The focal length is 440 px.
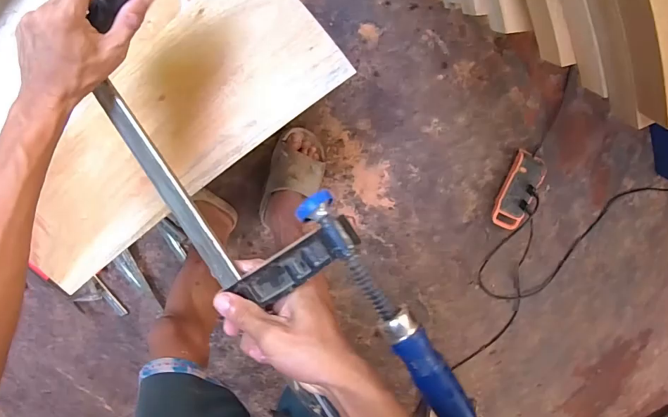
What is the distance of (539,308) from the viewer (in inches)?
49.69

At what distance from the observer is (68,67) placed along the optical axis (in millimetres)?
270

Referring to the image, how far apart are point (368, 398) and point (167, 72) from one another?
1.284ft

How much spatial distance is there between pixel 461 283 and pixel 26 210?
1136 mm

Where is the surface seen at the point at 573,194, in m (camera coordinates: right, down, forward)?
(0.711, -0.062, 1.129)

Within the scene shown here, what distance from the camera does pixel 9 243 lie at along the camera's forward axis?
24.5cm

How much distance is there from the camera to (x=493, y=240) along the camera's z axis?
1126 mm

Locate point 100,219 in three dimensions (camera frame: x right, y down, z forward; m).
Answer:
(-0.311, 0.010, 0.524)

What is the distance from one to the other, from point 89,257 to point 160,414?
0.251 m

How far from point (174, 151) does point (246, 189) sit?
0.503 metres

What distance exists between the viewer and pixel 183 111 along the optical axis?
18.67 inches

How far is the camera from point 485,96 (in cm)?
98.5

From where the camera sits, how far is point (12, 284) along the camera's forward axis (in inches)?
9.75

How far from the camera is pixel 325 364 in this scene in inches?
11.84

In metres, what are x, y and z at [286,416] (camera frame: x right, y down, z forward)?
(-0.053, 0.273, 0.528)

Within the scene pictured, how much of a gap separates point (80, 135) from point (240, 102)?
20.0 cm

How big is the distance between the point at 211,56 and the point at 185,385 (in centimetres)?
44.1

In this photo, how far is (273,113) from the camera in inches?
19.45
